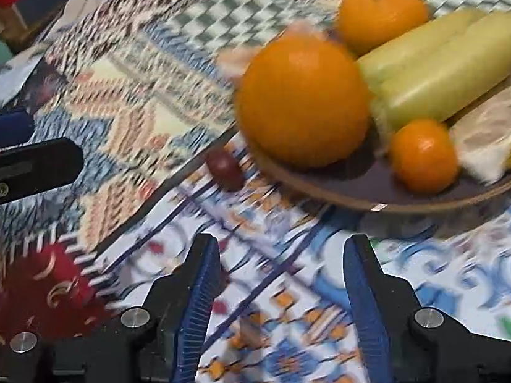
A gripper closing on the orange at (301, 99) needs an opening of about 6 cm.
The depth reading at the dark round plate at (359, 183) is 18 cm.
